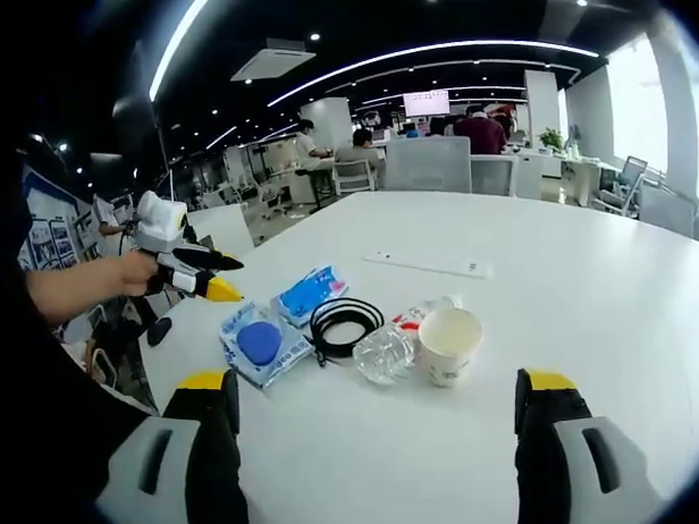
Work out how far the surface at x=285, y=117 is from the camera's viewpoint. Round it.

Roughly 5.05 m.

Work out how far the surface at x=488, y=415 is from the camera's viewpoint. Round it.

Roughly 0.20 m.

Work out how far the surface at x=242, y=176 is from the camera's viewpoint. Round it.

Roughly 5.28 m.

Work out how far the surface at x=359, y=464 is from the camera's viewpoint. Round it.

Roughly 0.20 m.

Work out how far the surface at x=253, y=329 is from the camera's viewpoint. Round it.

Roughly 0.43 m.

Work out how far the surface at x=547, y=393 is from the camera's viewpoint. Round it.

Roughly 0.06 m.

